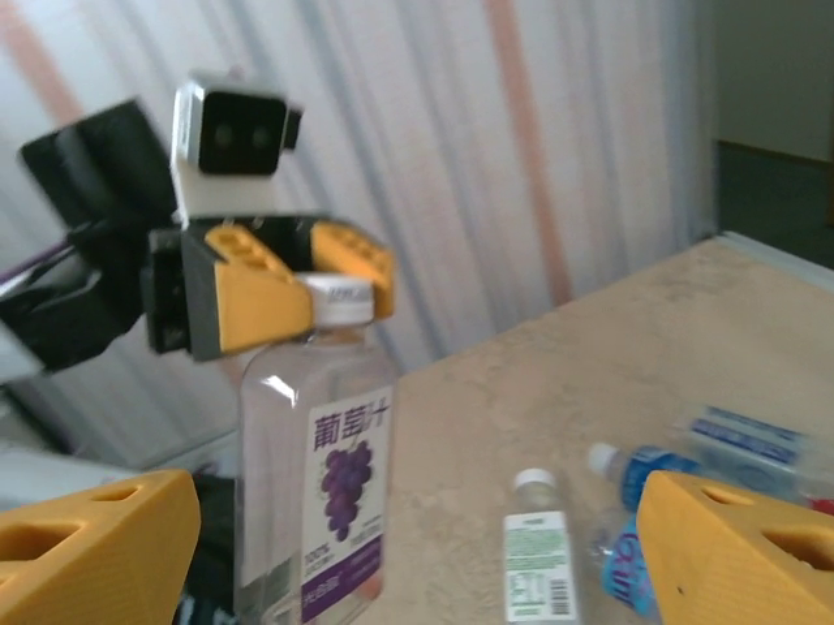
Query: To approach the purple grape label at (x=319, y=483) from the side facing the white-capped bottle at (x=537, y=554), do I come in from the right or left, in the camera view?
[1] left
[2] right
Result: 2
Query: Should a gripper that must stay clear of the purple grape label at (x=319, y=483) avoid moving right from the white-capped bottle at (x=537, y=554), as seen by the camera?
[1] yes
[2] no
Result: 2
Query: Of the statements the white-capped bottle at (x=537, y=554) is nearer or the purple grape label at (x=319, y=483) is nearer, regarding closeness to the lens, which one holds?
[1] the white-capped bottle is nearer
[2] the purple grape label is nearer
Result: 2
